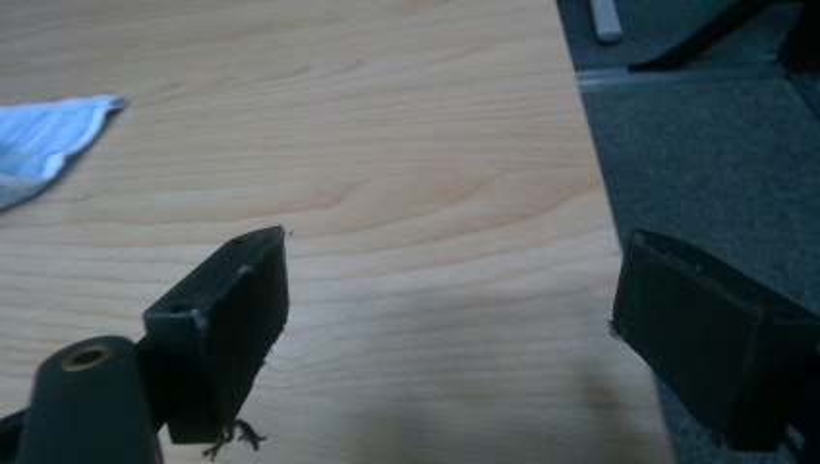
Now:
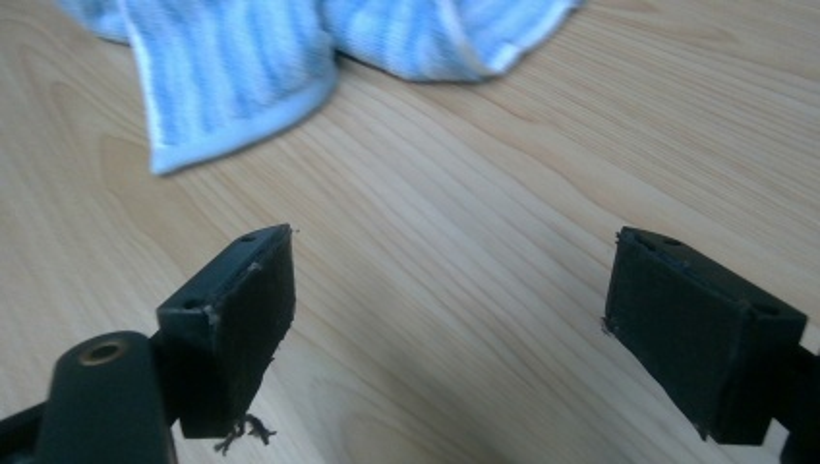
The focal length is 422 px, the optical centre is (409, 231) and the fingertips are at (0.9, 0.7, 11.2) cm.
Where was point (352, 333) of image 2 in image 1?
out of view
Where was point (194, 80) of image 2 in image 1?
out of view
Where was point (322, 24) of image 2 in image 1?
out of view
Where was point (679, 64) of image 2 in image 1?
[200, 107]
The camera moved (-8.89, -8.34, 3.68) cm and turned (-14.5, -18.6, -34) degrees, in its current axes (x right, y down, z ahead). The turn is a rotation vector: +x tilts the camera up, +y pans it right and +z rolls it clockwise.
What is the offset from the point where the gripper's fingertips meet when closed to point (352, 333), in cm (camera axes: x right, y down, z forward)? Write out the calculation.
Same point in image 1: out of view, so can't triangulate
Depth ~ 13.8 cm
Right of the camera = (x - centre x) * depth / focal length = (352 - 409) * 13.8 / 422 = -1.9 cm
Down from the camera = (y - centre y) * depth / focal length = (333 - 231) * 13.8 / 422 = 3.3 cm
From the fingertips = (right, down, depth) - fingertips = (-1.9, 3.3, 13.8) - (0.9, 0.7, 11.2) = (-2.8, 2.6, 2.6) cm
If I closed now, would that point be between the fingertips? no
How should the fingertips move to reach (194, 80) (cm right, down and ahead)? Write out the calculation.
Same point in image 1: out of view, so can't triangulate
Depth ~ 19.0 cm
Right of the camera ~ -9.8 cm
Down from the camera ~ -6.9 cm
From the fingertips = (right, down, depth) - fingertips = (-9.8, -6.9, 19.0) - (0.9, 0.7, 11.2) = (-10.7, -7.6, 7.8) cm
If I closed now, would that point be between the fingertips? no
